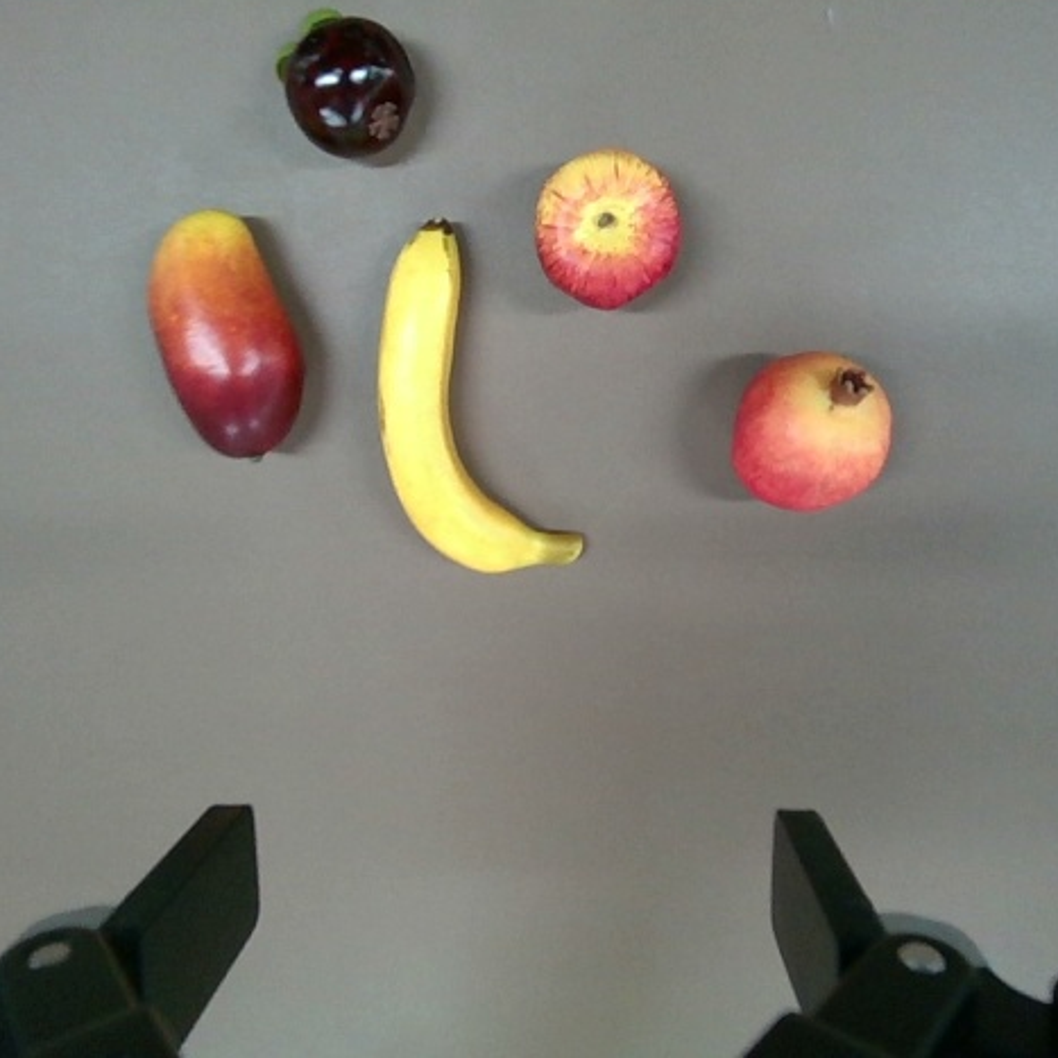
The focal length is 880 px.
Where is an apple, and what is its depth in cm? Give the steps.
Location: (816, 422)
Endpoints: (812, 352), (812, 510)
Apparent size = 510 - 352 = 158 px
Actual size ~ 7.7 cm
Depth = focal length * actual size / apparent size = 880 * 7.7 / 158 = 42.9 cm
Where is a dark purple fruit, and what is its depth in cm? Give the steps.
Location: (347, 73)
Endpoints: (309, 137), (389, 29)
Apparent size = sqrt((389 - 309)**2 + (137 - 29)**2) = 134 px
Actual size ~ 6.1 cm
Depth = focal length * actual size / apparent size = 880 * 6.1 / 134 = 40.1 cm
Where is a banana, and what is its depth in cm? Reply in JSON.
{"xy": [463, 524], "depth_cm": 46.6}
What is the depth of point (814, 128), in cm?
44.2
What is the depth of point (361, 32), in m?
0.395
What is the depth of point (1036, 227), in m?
0.452
